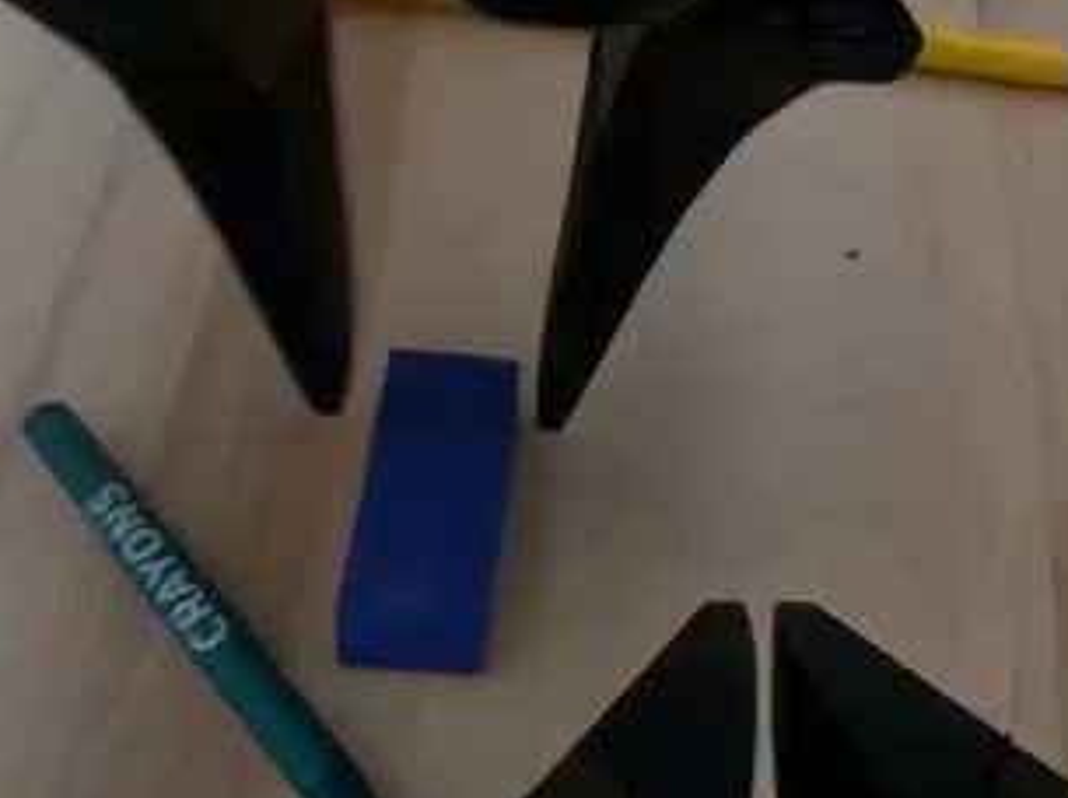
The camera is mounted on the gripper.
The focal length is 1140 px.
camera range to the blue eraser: 6.2 inches
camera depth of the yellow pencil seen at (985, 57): 8.7 inches
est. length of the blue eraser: 1.9 inches
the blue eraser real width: 0.8 inches
